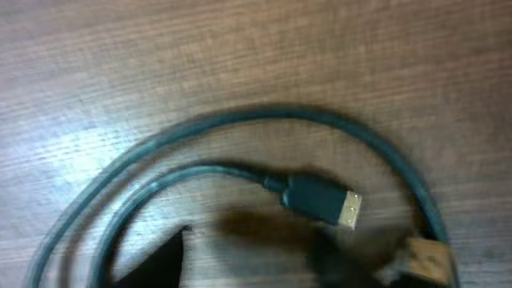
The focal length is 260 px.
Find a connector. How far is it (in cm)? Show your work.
Location: (322, 200)
Opposite edges: (287, 187), (357, 211)
Span in the image = sqrt((357 - 287)**2 + (211 - 187)**2) = 74 px
True span ~ 2.8 cm
Distance from the camera = focal length * true span / span in the image = 260 * 2.8 / 74 = 9.8 cm
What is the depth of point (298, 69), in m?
0.103
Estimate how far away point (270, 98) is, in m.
0.104
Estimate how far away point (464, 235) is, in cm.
9.2
